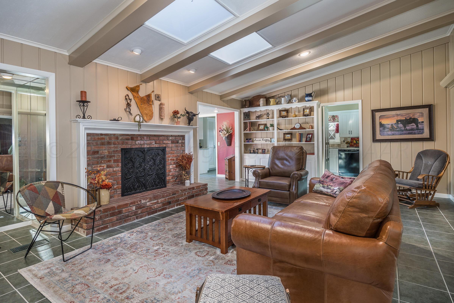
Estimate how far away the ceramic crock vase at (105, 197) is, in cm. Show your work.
Edge pixels: (104, 189), (104, 204)
Actual size: about 22.2 cm
Size in pixels = 204 - 189 = 15 px
Focal length: about 230 px
Depth = focal length * actual size / size in pixels = 230 * 22.2 / 15 = 340.4 cm
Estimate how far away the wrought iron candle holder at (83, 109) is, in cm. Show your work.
Edge pixels: (83, 100), (83, 119)
Actual size: about 26.8 cm
Size in pixels = 119 - 100 = 19 px
Depth = focal length * actual size / size in pixels = 230 * 26.8 / 19 = 324.4 cm
